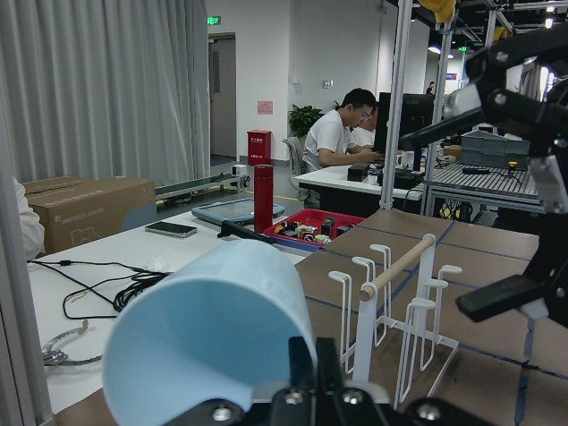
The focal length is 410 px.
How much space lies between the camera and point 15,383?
0.423 meters

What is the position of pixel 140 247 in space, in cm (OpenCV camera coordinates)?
(-42.5, 10.3, 123.6)

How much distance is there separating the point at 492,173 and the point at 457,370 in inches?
68.58

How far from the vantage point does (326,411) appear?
0.392 feet

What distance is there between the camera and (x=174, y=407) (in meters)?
0.178

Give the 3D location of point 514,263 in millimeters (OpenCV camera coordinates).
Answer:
(558, 122, 998)

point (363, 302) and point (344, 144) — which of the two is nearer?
point (363, 302)

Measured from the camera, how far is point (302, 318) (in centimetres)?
15.2

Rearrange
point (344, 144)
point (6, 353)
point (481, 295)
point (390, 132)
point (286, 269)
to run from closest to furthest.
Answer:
point (286, 269) < point (481, 295) < point (6, 353) < point (390, 132) < point (344, 144)

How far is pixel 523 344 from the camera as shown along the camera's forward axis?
67.4cm

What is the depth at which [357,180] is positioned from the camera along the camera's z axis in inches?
85.55

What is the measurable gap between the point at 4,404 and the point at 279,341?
1.219 ft

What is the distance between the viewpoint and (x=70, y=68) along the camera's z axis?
3.363 metres

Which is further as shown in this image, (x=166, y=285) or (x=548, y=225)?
(x=548, y=225)

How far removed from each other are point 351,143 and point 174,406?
8.989 ft

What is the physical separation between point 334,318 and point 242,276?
612 millimetres

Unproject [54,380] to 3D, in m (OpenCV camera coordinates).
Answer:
(-0.373, 0.272, 0.672)

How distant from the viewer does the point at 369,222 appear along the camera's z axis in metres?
1.282

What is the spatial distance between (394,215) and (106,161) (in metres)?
3.125

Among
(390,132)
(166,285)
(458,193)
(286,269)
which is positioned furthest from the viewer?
(458,193)

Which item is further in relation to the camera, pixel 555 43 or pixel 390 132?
pixel 390 132

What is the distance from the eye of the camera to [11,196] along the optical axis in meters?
0.395

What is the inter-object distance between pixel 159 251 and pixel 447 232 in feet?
2.771
